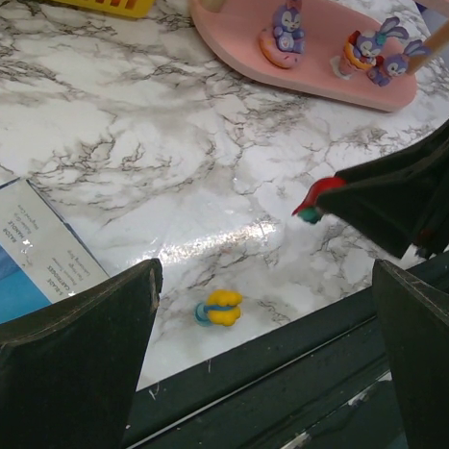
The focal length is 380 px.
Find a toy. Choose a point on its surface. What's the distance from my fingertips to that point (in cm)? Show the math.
Where the fingertips would meet: pixel (265, 270), depth ≈ 14.9 cm
Toy: pixel (222, 310), depth ≈ 31.3 cm
Forward = object depth − fingertip depth = 31.3 − 14.9 = 16.4 cm
Right of the fingertips ≈ -4.3 cm
Down from the fingertips ≈ 5.4 cm
Distance = √(forward² + right² + down²) = √(16.4² + (-4.3)² + 5.4²) = 17.8 cm
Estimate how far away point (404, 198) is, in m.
0.27
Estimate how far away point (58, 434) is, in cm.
8.3
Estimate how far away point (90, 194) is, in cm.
33.2
